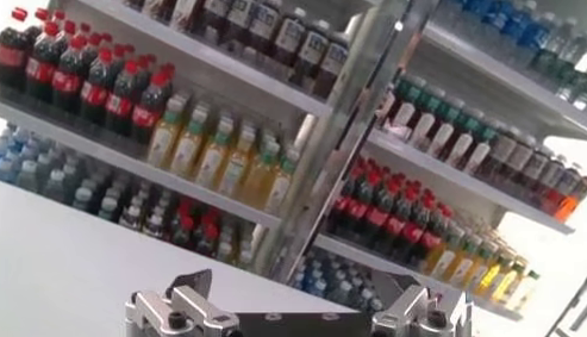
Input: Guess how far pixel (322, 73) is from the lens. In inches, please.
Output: 44.6 inches
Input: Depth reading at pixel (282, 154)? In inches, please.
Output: 45.4 inches
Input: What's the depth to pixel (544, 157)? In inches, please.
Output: 51.6 inches
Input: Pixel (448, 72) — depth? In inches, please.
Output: 52.3 inches
